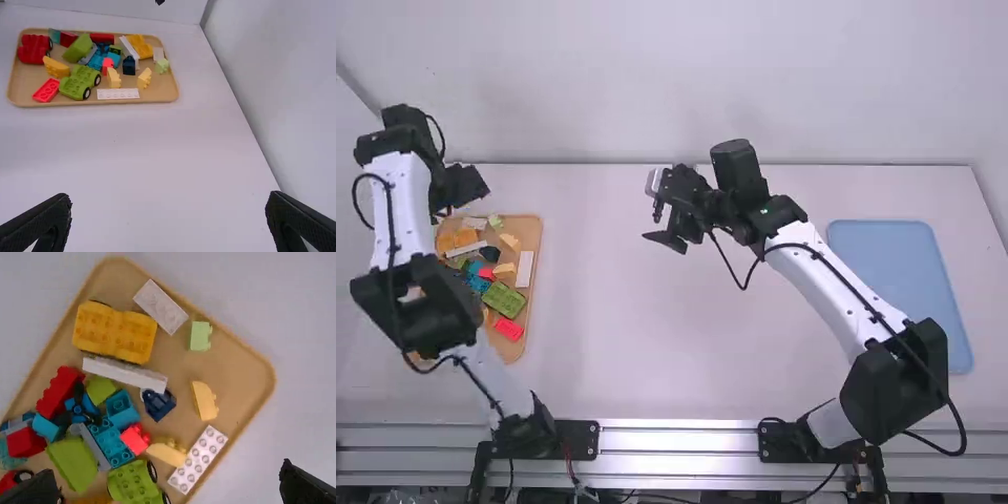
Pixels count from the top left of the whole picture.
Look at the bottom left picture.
- need the TCP aimed at the yellow double block seen at (115, 331), camera frame up or down?
- Up
- Calculate the tool-frame translation, excluding approach, that aligns the gripper with the pale flat plate seen at (161, 306). (in cm) Round it.
- Left by 1 cm / up by 5 cm
- Could you work out how far sideways the hand needs to shift to line up with the yellow double block seen at (115, 331), in cm? Round it.
- Left by 6 cm
- Work out how far left or right the light green block seen at (200, 336) is from the claw. (in cm) Round it.
- Right by 4 cm
- How far away from the fingertips is the dark blue block seen at (158, 403), in cm? Round it.
- 18 cm
- Determine the axial distance between the fingertips and the light green block seen at (200, 336). (in cm) Round it.
- 20 cm
- With 37 cm more along my pointing direction, would I still be short of the pale flat plate seen at (161, 306)? (yes/no)
- No
